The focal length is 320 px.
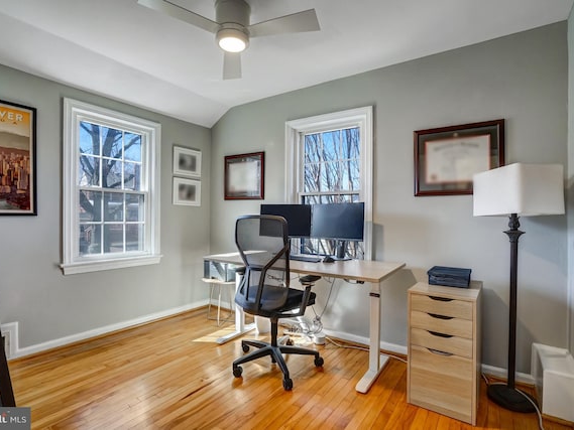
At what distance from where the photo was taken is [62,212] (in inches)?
110

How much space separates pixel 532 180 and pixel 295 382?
196 centimetres

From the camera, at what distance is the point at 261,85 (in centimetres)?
326

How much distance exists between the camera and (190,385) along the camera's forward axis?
223cm

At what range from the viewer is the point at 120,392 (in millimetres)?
2138

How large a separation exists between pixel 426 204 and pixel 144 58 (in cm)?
266

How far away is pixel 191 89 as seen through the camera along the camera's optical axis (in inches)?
133

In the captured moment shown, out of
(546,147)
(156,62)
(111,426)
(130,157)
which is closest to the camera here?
(111,426)

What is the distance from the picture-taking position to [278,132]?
11.5 feet

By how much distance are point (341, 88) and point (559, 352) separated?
8.65 ft

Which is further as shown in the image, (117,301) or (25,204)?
(117,301)

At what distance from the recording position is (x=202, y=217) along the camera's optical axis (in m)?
4.06

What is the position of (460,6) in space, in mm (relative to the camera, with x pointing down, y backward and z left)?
(-1313, -2032, -1090)

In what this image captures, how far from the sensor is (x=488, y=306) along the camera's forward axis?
2.40 m

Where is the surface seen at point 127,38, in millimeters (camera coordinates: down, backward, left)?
(-1324, -2395, 1196)

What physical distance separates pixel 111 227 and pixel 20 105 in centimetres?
127

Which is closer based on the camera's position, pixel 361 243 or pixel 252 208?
pixel 361 243

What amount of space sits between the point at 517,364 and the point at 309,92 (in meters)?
2.88

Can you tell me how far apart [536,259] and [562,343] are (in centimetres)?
57

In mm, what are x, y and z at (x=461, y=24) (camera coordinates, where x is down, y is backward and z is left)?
(-1312, -2222, -1200)

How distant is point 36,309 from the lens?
2.65 meters

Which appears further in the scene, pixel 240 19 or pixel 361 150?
pixel 361 150

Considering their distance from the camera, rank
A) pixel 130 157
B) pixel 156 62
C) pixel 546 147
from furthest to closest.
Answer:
1. pixel 130 157
2. pixel 156 62
3. pixel 546 147
